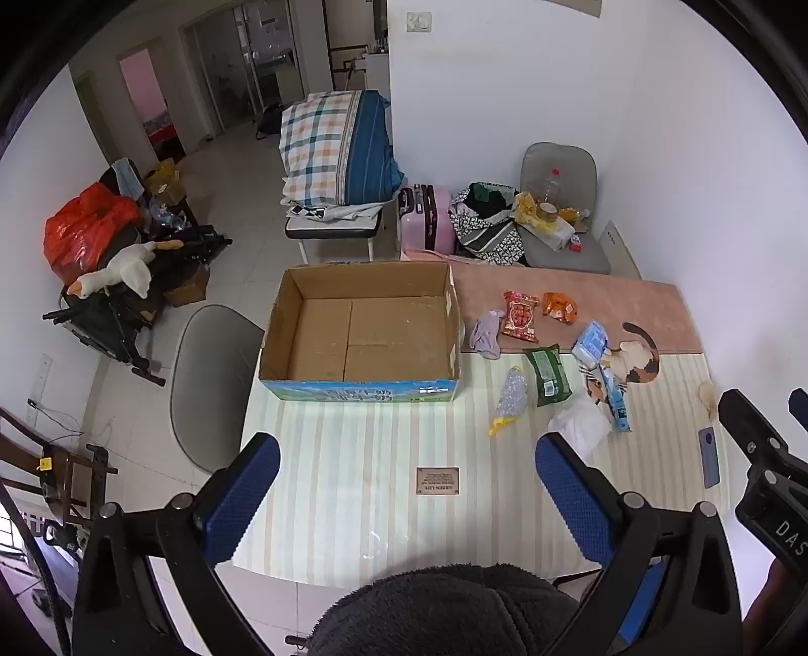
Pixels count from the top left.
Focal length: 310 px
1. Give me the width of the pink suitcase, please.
0.21 m
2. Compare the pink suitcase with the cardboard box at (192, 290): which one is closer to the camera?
the pink suitcase
